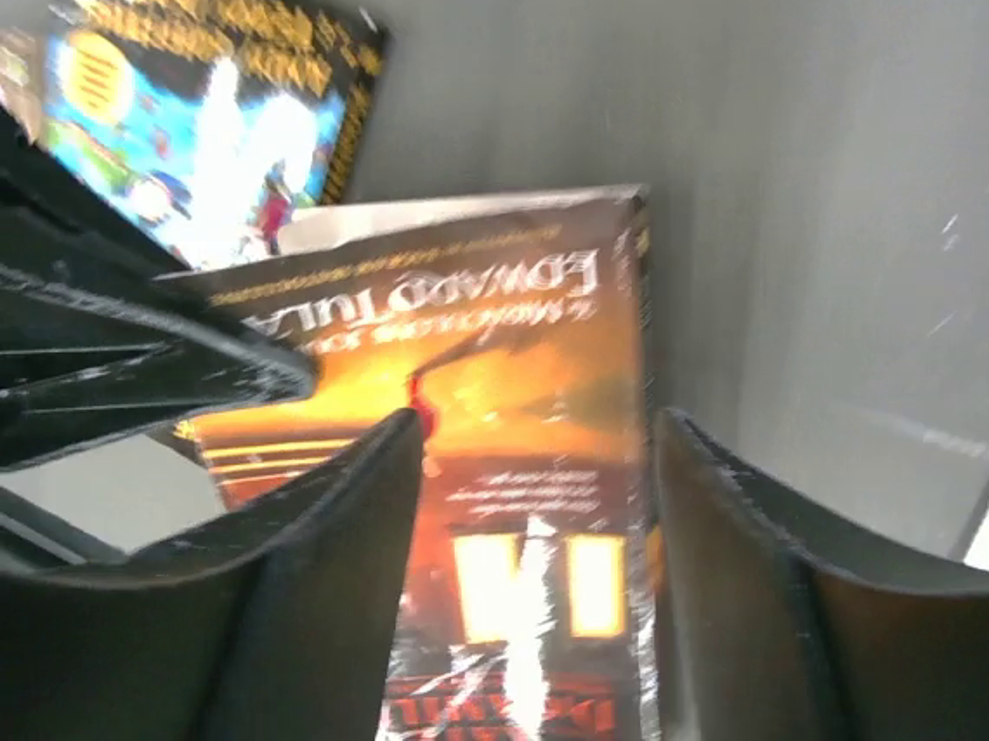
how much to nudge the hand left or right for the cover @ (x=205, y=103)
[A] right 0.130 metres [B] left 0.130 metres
B
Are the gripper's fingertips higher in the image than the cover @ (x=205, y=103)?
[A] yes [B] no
B
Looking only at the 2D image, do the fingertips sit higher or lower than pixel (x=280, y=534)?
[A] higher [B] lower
A
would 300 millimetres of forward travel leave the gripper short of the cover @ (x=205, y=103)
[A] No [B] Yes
A
